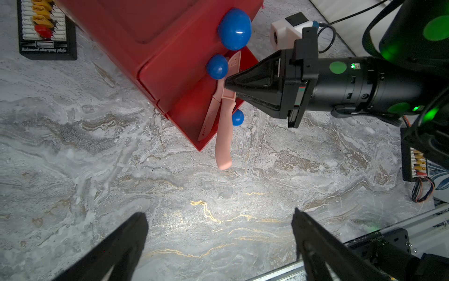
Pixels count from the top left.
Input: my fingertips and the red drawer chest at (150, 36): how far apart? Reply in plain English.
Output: From the end effector fingertips to the red drawer chest at (150, 36) it is 12.4 cm.
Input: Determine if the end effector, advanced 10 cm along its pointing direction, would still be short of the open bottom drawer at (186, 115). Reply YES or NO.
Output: YES
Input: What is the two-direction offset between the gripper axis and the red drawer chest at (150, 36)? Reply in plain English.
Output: Aligning the claw with the red drawer chest at (150, 36) in the gripper's own frame takes 4.9 cm to the left and 9.4 cm up.
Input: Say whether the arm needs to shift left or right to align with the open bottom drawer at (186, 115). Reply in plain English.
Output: Compared with the jaws, the open bottom drawer at (186, 115) is off to the left.
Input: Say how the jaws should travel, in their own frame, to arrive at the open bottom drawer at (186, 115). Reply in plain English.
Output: In the gripper's frame, the offset from the fingertips to the open bottom drawer at (186, 115) is 6.8 cm to the left, 2.2 cm down and 22.9 cm forward.
